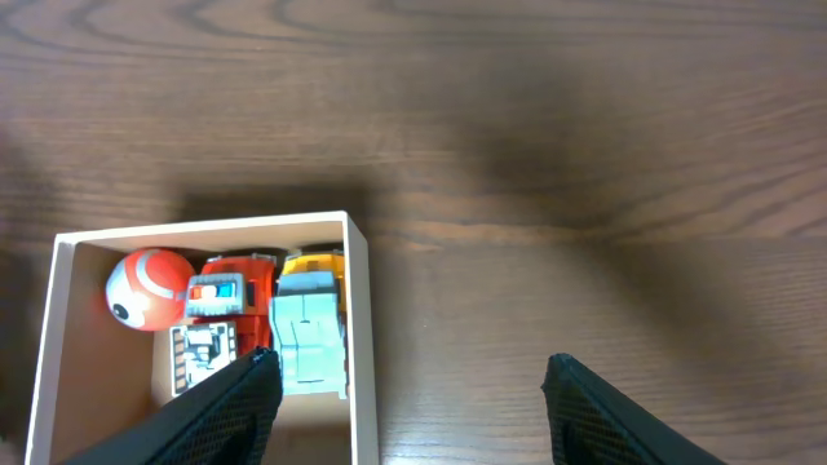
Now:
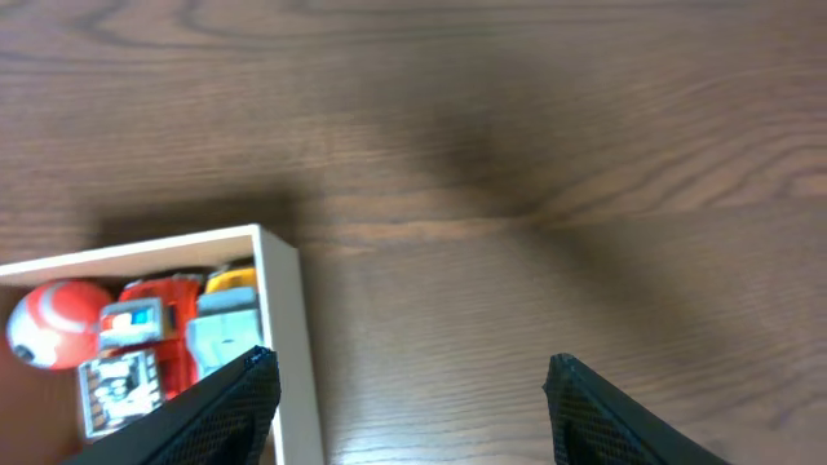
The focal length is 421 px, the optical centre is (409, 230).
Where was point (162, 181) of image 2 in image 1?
[244, 164]
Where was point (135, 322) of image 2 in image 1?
[219, 294]
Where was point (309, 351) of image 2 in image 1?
[371, 341]
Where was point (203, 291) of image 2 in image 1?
[280, 272]
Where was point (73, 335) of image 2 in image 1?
[162, 300]
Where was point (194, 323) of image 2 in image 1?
[275, 301]
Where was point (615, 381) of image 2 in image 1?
[680, 406]
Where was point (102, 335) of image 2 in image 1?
[189, 303]
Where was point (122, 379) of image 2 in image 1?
[206, 346]
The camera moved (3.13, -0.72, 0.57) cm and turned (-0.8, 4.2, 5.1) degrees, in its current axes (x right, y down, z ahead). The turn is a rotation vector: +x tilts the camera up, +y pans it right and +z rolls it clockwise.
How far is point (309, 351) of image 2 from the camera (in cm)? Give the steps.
Match in image 1: (371, 341)
Lens distortion: small
Without the rotation = (371, 341) rotated by (0.8, -4.2, -5.1) degrees = (350, 340)
Disparity in x = 350 - 309 = 41 px
Pixels from centre = 350 - 409 = -59 px
Depth = (focal length * move right - pixels from centre * move ahead) / disparity = (421 * 3.13 - (-59) * 0.57) / 41 = (1317.73 - (-33.63)) / 41 = 1351.36 / 41 = 33.0 cm
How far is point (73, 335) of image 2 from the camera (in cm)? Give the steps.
Match in image 1: (162, 300)
Lens distortion: small
Without the rotation = (162, 300) rotated by (0.8, -4.2, -5.1) degrees = (127, 321)
Disparity in x = 127 - 73 = 54 px
Pixels from centre = 127 - 409 = -282 px
Depth = (focal length * move right - pixels from centre * move ahead) / disparity = (421 * 3.13 - (-282) * 0.57) / 54 = (1317.73 - (-160.74)) / 54 = 1478.47 / 54 = 27.4 cm
